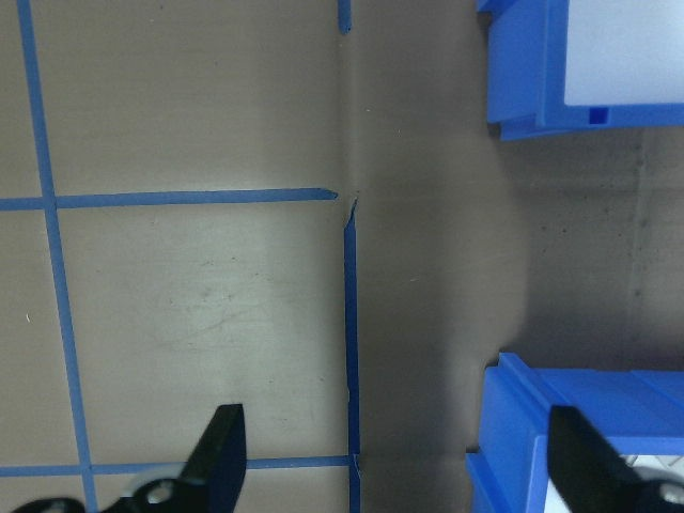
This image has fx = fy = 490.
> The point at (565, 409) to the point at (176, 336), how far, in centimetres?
35.4 cm
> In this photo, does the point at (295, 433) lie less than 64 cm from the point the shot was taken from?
yes
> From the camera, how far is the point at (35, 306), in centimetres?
41.5 cm
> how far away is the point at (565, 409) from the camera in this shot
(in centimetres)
13.3 cm
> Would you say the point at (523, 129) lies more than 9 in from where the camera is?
yes
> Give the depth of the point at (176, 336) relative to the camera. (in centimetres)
42.2 cm
